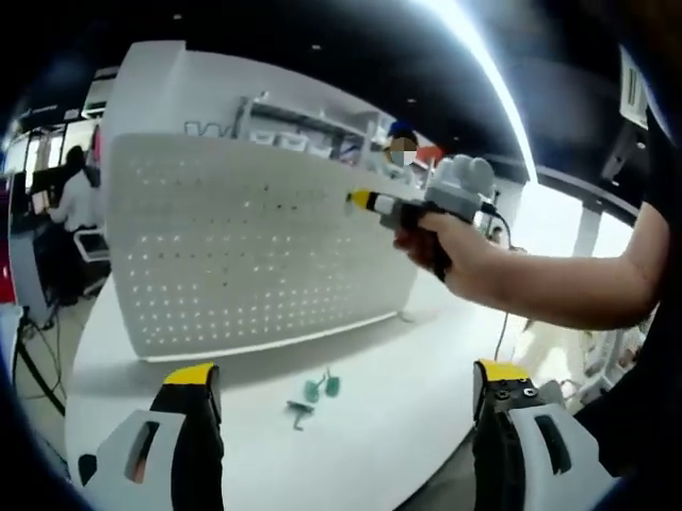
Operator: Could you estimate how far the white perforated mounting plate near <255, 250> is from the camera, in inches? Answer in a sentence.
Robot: The camera sees the white perforated mounting plate near <255, 250> at a depth of 13.2 inches.
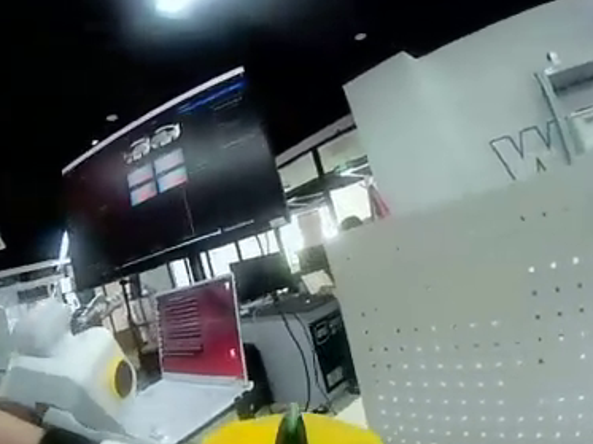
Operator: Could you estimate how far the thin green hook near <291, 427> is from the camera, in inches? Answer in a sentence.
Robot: The camera sees the thin green hook near <291, 427> at a depth of 3.9 inches.
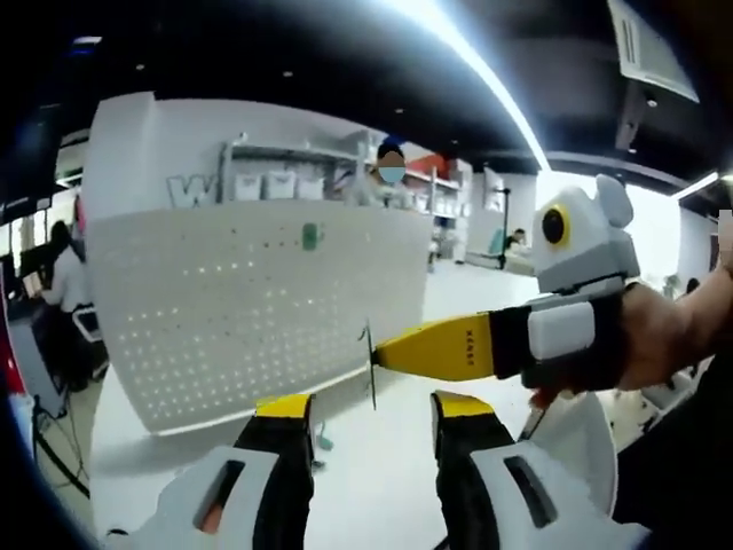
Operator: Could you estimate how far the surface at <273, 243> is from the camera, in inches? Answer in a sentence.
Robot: The camera sees the surface at <273, 243> at a depth of 13.8 inches.
